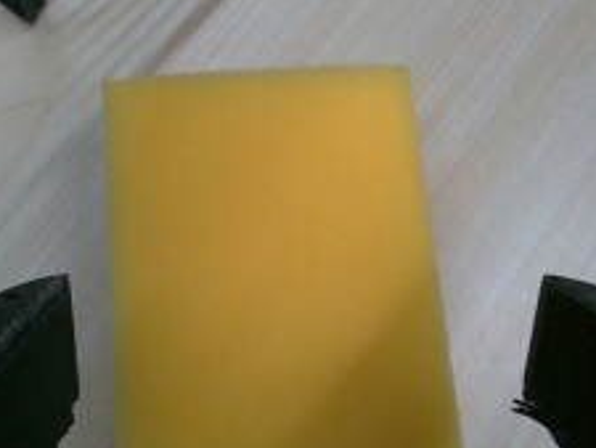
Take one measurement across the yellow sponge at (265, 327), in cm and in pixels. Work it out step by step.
Physical size ≈ 6.7 cm
Edges: (115, 333), (440, 321)
Size in the image = sqrt((440 - 115)^2 + (333 - 321)^2) = 325 px
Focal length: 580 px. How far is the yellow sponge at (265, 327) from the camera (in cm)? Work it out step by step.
Distance = focal length * physical size / size in the image = 580 * 6.7 / 325 = 12.0 cm
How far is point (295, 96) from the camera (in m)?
0.125
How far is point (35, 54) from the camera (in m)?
0.158
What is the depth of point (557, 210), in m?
0.158
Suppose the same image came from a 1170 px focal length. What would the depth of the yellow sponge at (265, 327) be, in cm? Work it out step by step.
Distance = focal length * physical size / size in the image = 1170 * 6.7 / 325 = 24.1 cm
